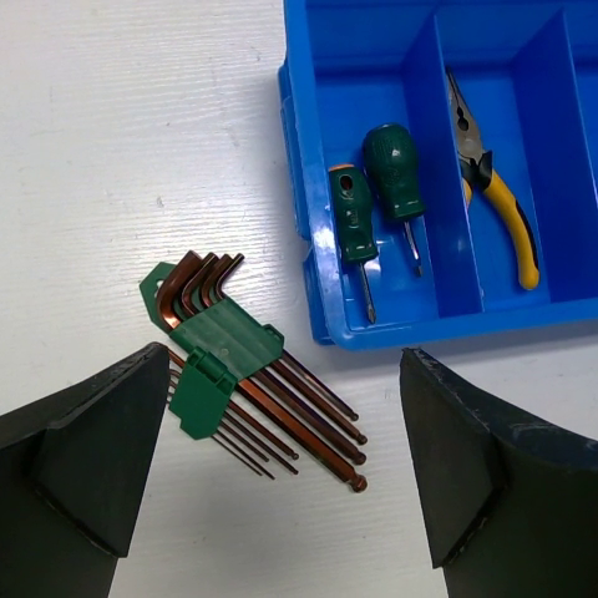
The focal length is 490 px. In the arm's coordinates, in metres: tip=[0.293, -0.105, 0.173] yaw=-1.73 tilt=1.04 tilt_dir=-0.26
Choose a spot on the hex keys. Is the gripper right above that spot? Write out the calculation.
Hex keys: at (228, 355)
Where the gripper would land: (251, 366)
Gap right in the image ≈ -0.014 m
Gap up in the image ≈ 0.007 m
Image right, in the arm's axes = (cos(yaw), sin(yaw)) = (cos(-1.73), sin(-1.73)) = (-0.159, -0.987)
Image up, in the arm's axes = (-sin(yaw), cos(yaw)) = (0.987, -0.159)
Move = gap right × image right + gap up × image up = -0.014 × (-0.159, -0.987) + 0.007 × (0.987, -0.159) = (0.009, 0.013) m
New position = tip + move = (0.293, -0.105) + (0.009, 0.013) = (0.302, -0.092) m
Distance to move = √(0.009² + 0.013²) = 0.016 m
Lined up (within 0.02 m)? 0.016 < 0.02, so yes
